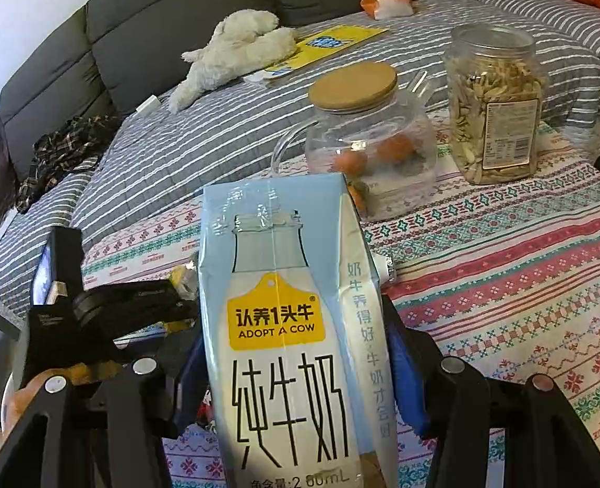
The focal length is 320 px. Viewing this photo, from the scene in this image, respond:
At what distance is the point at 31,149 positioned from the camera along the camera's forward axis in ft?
2.653

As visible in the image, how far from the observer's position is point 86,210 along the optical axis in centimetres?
50.7

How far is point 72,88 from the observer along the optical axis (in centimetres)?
75.5

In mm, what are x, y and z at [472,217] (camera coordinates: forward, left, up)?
(277, -165, 24)

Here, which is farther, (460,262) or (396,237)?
(396,237)

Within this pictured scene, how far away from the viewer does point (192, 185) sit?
0.454m

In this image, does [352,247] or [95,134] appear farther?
[95,134]

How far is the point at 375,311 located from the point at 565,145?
1.274 ft

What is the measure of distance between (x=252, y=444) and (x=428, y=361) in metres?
0.052

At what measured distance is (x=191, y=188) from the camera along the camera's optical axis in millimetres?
455

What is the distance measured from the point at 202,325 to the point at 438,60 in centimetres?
47.1

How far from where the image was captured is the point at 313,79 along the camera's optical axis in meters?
0.432

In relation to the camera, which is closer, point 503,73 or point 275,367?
point 275,367

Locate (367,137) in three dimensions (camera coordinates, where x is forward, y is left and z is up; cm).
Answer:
(26.5, -5.9, 9.3)

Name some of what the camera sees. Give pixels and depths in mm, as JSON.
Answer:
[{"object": "pale blue milk carton", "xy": [285, 349], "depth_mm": 86}]

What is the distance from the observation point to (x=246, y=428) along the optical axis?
0.246 ft

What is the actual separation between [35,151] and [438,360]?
113.7 centimetres

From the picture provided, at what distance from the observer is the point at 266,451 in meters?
0.073
